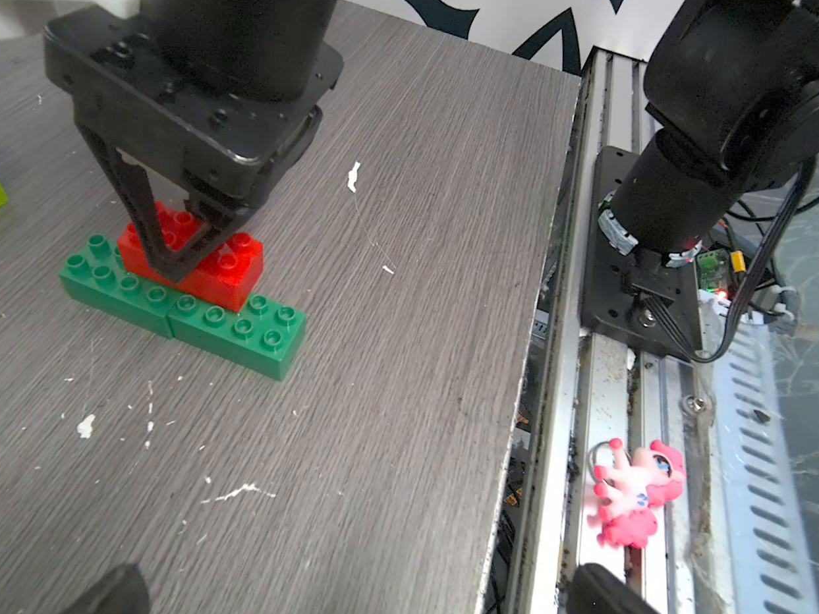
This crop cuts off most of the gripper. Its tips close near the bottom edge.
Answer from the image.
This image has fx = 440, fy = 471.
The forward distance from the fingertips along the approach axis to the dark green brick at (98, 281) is 6 inches.
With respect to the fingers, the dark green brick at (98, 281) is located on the left.
